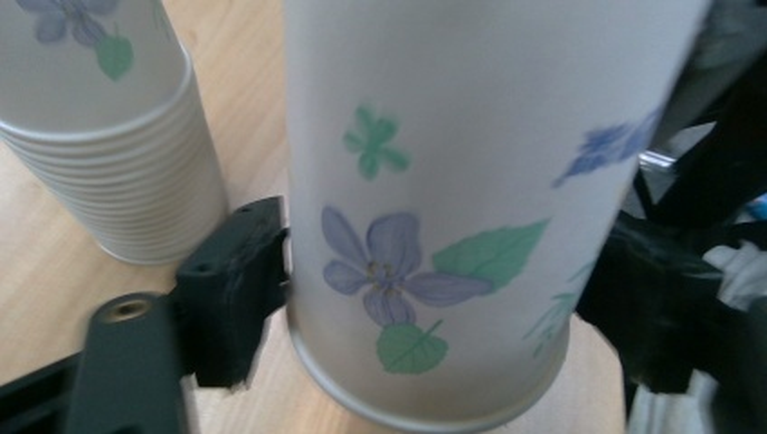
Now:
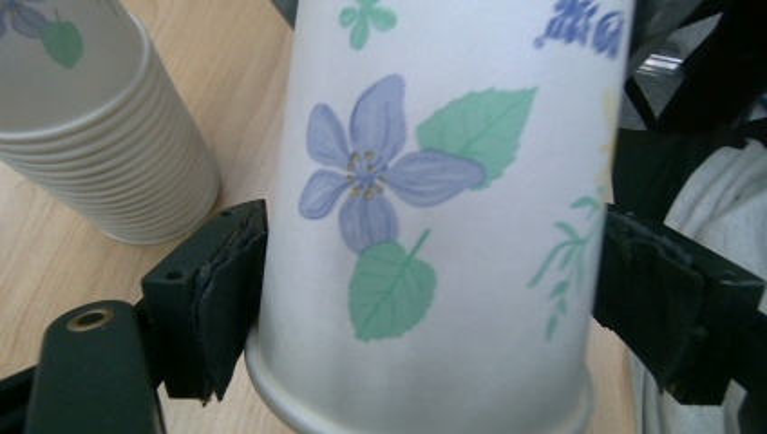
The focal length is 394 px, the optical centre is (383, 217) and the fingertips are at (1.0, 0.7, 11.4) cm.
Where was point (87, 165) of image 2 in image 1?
[103, 175]
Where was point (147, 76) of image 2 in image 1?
[183, 100]
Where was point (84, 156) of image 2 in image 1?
[102, 165]
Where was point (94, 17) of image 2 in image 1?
[149, 38]
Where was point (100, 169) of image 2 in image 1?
[115, 181]
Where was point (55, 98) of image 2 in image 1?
[91, 106]
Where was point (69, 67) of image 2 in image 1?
[114, 80]
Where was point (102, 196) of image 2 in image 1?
[109, 208]
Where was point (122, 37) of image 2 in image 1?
[168, 60]
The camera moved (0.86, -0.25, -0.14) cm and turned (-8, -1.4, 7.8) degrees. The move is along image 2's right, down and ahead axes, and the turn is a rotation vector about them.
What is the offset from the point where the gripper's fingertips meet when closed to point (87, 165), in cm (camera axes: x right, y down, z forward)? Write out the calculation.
Same point in image 1: (103, 175)
Lens distortion: small
Without the rotation = (103, 175) rotated by (8, 1.4, -7.8) degrees = (106, 158)
Disparity in x = 106 - 87 = 19 px
Pixels from centre = 106 - 383 = -277 px
Depth = (focal length * move right - pixels from centre * move ahead) / disparity = (394 * 0.86 - (-277) * (-0.14)) / 19 = (338.84 - 38.78) / 19 = 300.06 / 19 = 15.8 cm
Right of the camera = (x - centre x) * depth / focal length = (87 - 383) * 15.8 / 394 = -11.9 cm
Down from the camera = (y - centre y) * depth / focal length = (165 - 217) * 15.8 / 394 = -2.1 cm
Offset = (right, down, depth) - fingertips = (-11.9, -2.1, 15.8) - (1.0, 0.7, 11.4) = (-12.9, -2.8, 4.4) cm
Is that point where the fingertips would close? no
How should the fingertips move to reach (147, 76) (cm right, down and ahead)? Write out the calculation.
Same point in image 1: (183, 100)
Lens distortion: small
Without the rotation = (183, 100) rotated by (8, 1.4, -7.8) degrees = (167, 69)
Disparity in x = 167 - 147 = 20 px
Pixels from centre = 167 - 383 = -216 px
Depth = (focal length * move right - pixels from centre * move ahead) / disparity = (394 * 0.86 - (-216) * (-0.14)) / 20 = (338.84 - 30.24) / 20 = 308.6 / 20 = 15.4 cm
Right of the camera = (x - centre x) * depth / focal length = (147 - 383) * 15.4 / 394 = -9.2 cm
Down from the camera = (y - centre y) * depth / focal length = (76 - 217) * 15.4 / 394 = -5.5 cm
Offset = (right, down, depth) - fingertips = (-9.2, -5.5, 15.4) - (1.0, 0.7, 11.4) = (-10.2, -6.2, 4.0) cm
Is that point where the fingertips would close? no
